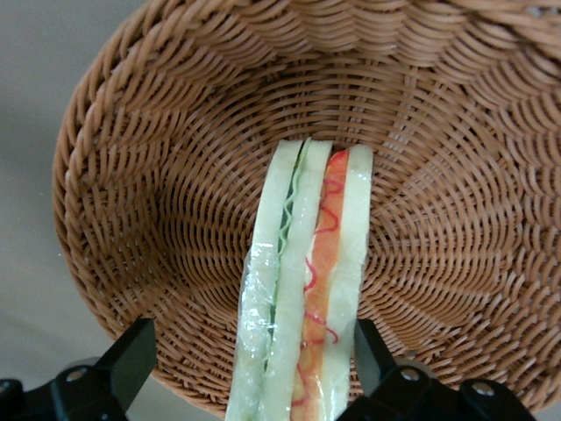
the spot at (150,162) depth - 19.3cm
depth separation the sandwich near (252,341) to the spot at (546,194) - 2.4cm
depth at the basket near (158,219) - 22.2cm
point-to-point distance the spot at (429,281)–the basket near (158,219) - 17.9cm
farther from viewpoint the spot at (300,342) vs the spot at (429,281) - the spot at (429,281)
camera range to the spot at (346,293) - 14.3cm
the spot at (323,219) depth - 14.9cm
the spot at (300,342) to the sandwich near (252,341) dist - 2.0cm
